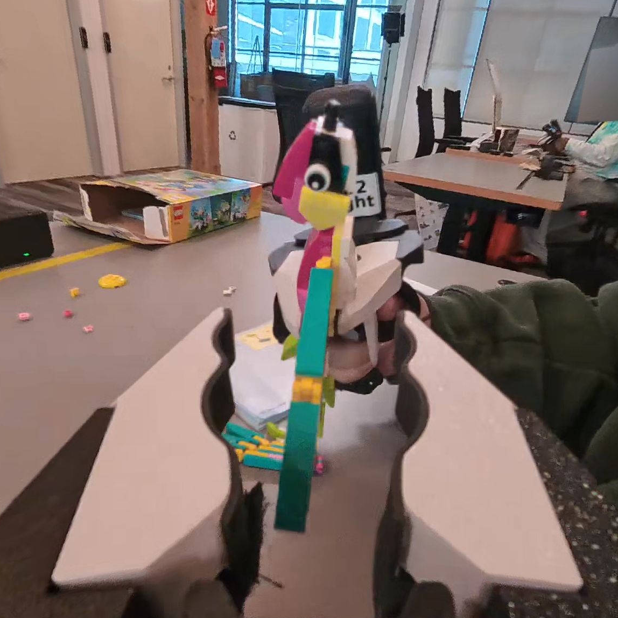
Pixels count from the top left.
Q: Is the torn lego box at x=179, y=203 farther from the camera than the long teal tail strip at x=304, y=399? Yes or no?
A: yes
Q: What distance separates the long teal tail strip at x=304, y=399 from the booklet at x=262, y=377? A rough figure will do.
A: 0.28 metres
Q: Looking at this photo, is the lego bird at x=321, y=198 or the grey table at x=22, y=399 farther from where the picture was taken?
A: the grey table
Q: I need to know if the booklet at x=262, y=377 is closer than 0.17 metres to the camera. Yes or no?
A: no
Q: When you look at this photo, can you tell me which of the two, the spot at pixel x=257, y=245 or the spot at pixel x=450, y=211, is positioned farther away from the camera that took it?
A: the spot at pixel x=450, y=211
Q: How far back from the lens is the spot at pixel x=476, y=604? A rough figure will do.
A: 0.06 metres
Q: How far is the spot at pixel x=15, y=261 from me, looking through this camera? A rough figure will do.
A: 0.56 metres
